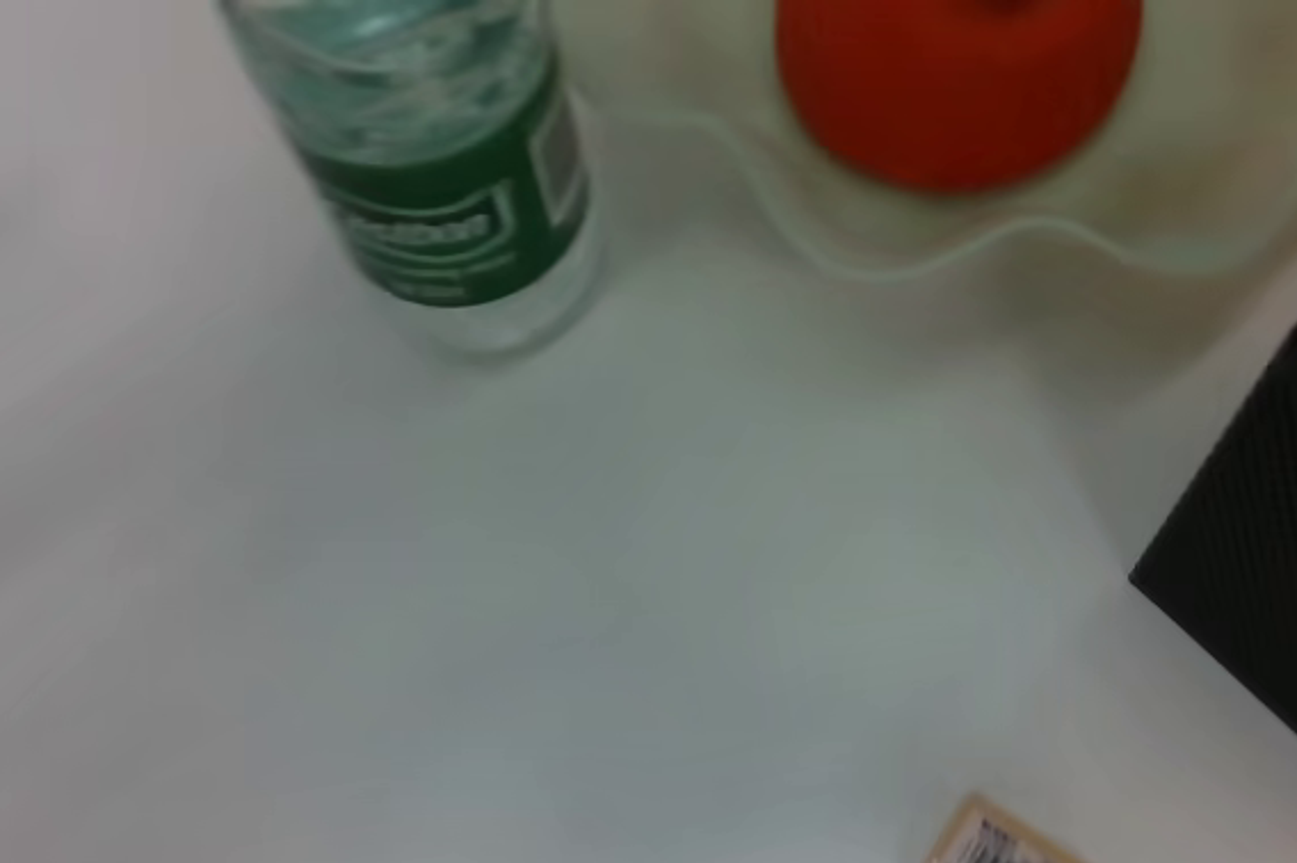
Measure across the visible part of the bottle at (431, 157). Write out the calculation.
Physical size: about 5.8 cm
Endpoints: (317, 191), (582, 113)
Size in the image = sqrt((582 - 317)^2 + (191 - 113)^2) = 276 px
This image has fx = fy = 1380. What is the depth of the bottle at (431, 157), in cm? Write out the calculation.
Depth = focal length * physical size / size in the image = 1380 * 5.8 / 276 = 29.0 cm
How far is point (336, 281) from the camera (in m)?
0.347
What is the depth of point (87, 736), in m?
0.309
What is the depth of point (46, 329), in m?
0.347
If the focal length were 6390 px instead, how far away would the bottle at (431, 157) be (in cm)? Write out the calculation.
Depth = focal length * physical size / size in the image = 6390 * 5.8 / 276 = 134.3 cm
